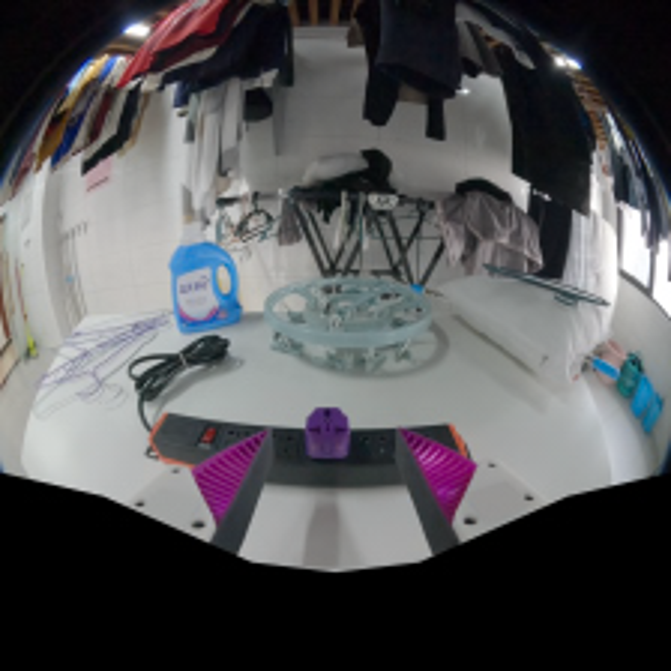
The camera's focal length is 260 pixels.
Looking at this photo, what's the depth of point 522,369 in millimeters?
404 millimetres

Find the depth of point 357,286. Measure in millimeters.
601 millimetres

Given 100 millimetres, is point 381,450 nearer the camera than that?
no

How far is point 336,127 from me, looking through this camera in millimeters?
1181 millimetres

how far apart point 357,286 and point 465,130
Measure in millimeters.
1612 millimetres

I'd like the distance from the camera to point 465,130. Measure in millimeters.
1167 millimetres

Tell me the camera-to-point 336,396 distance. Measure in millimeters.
357 millimetres

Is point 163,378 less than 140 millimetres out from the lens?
no

